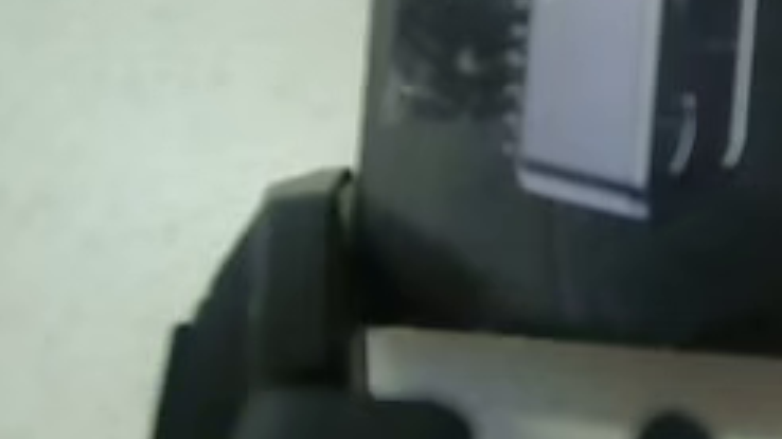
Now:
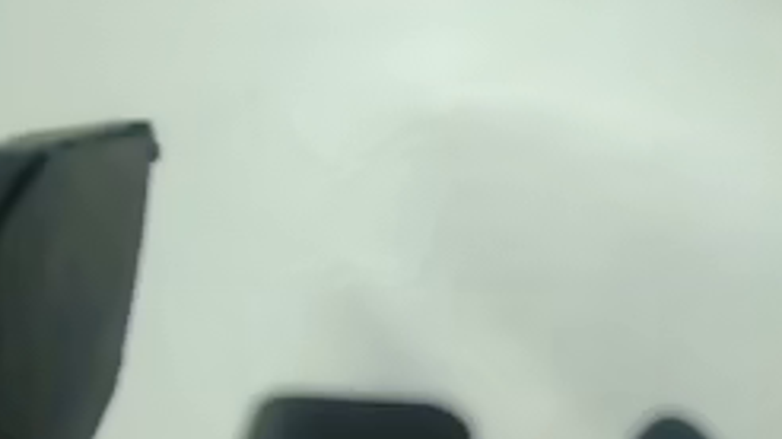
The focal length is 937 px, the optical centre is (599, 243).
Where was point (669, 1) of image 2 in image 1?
out of view
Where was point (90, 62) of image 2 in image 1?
out of view
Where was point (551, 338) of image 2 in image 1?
out of view
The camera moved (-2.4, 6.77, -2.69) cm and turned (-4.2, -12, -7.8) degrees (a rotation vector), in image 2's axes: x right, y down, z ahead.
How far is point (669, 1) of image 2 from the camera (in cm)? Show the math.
Same point in image 1: out of view, so can't triangulate
Depth by eye ≈ 13.9 cm
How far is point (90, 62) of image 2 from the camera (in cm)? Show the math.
Same point in image 1: out of view, so can't triangulate
Depth by eye ≈ 16.3 cm
